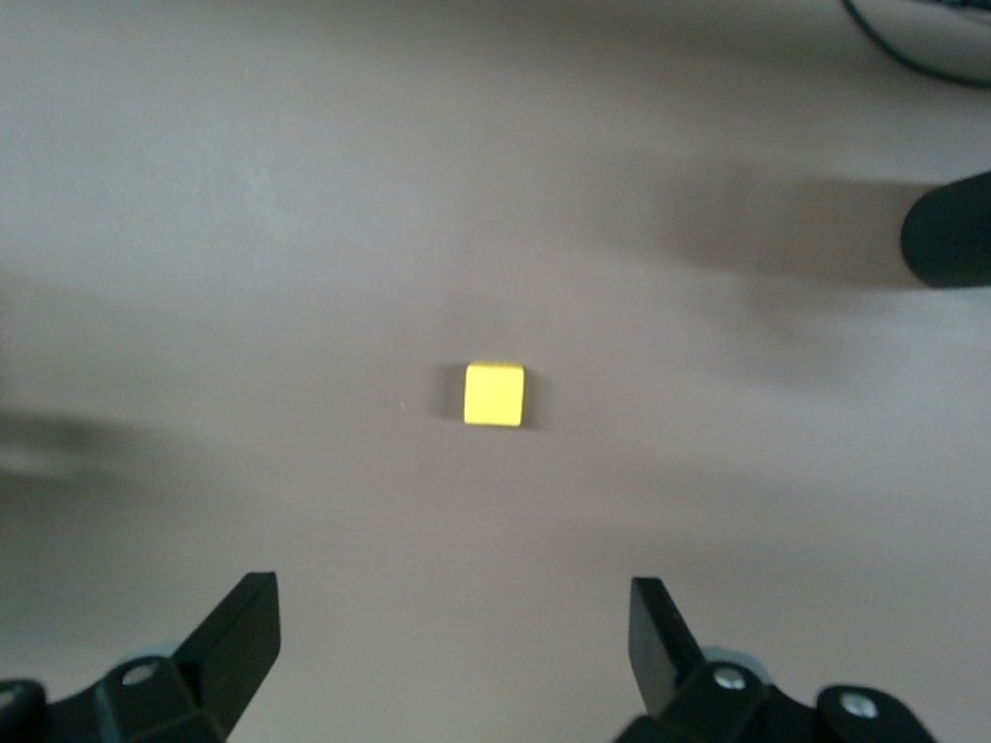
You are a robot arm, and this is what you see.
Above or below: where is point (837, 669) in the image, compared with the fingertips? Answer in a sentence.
Point (837, 669) appears below the fingertips in the image.
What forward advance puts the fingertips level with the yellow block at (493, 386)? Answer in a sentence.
In the gripper's forward direction, the gap from the tips to the yellow block at (493, 386) measures 357 mm.
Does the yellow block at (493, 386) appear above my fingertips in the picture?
Yes.
